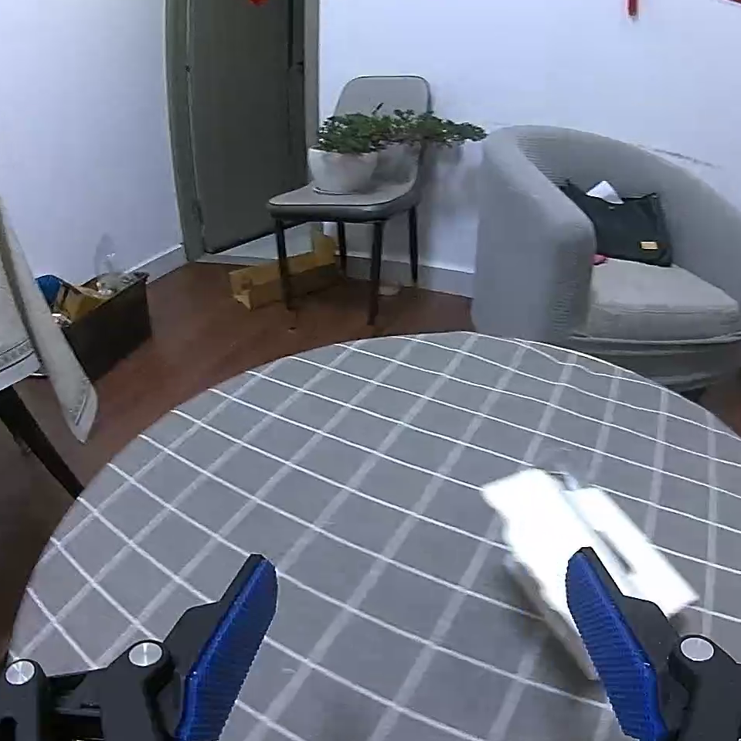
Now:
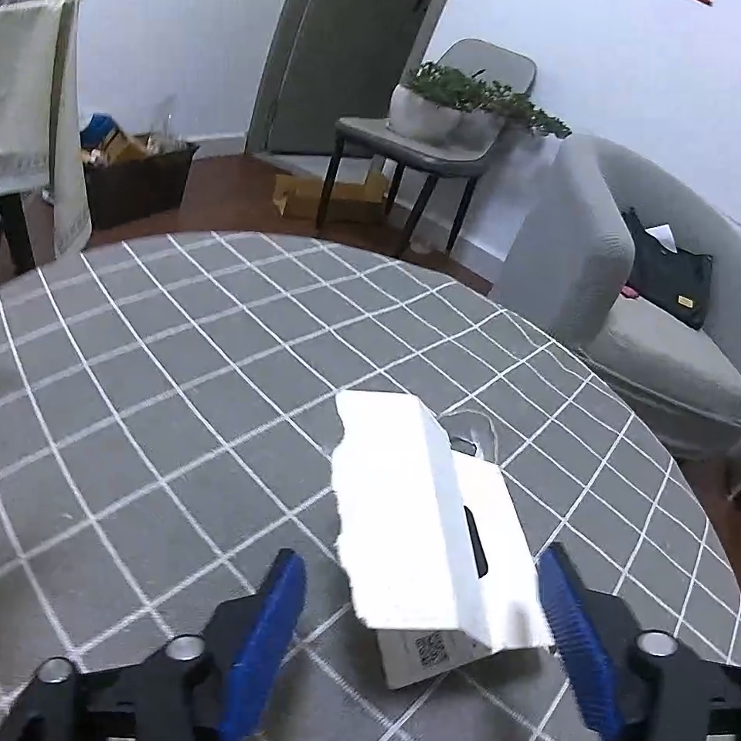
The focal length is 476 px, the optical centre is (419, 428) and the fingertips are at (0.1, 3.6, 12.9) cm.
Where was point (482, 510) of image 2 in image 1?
[607, 527]
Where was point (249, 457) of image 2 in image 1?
[408, 560]
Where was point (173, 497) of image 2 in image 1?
[367, 617]
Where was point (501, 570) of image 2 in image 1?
[644, 568]
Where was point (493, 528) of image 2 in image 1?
[621, 538]
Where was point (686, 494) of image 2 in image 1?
[729, 437]
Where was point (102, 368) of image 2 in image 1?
[236, 535]
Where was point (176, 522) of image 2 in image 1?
[381, 635]
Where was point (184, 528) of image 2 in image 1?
[390, 637]
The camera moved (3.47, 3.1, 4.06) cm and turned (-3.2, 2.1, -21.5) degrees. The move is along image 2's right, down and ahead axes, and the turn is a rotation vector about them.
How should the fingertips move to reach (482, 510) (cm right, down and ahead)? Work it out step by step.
Same point in image 1: (607, 527)
Lens distortion: too large to triangulate
Estimated depth ≈ 15.8 cm
Right of the camera = (x − centre x) × depth ÷ focal length = (482 − 419) × 15.8 ÷ 476 = 2.1 cm
Down from the camera = (y − centre y) × depth ÷ focal length = (510 − 428) × 15.8 ÷ 476 = 2.7 cm
Offset = (right, down, depth) − fingertips = (2.1, 2.7, 15.8) − (0.1, 3.6, 12.9) = (2.0, -0.9, 2.9) cm
If I closed now, would that point be between the fingertips? no
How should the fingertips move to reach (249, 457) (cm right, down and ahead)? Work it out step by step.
Same point in image 1: (408, 560)
Lens distortion: small
With the camera's turn undone = (408, 560) rotated by (3.2, -2.1, 21.5) degrees = (349, 517)
Disparity in x = 349 − 249 = 100 px
Pixels from centre = 349 − 419 = -70 px
Depth = (focal length × move right − pixels from centre × move ahead) ÷ disparity = (476 × 3.47 − (-70) × 4.06) ÷ 100 = (1651.72 − (-284.2)) ÷ 100 = 1935.92 ÷ 100 = 19.4 cm
Right of the camera ≈ -7.2 cm
Down from the camera ≈ 1.2 cm
Offset = (right, down, depth) − fingertips = (-7.2, 1.2, 19.4) − (0.1, 3.6, 12.9) = (-7.3, -2.4, 6.5) cm
If I closed now, would that point be between the fingertips? no
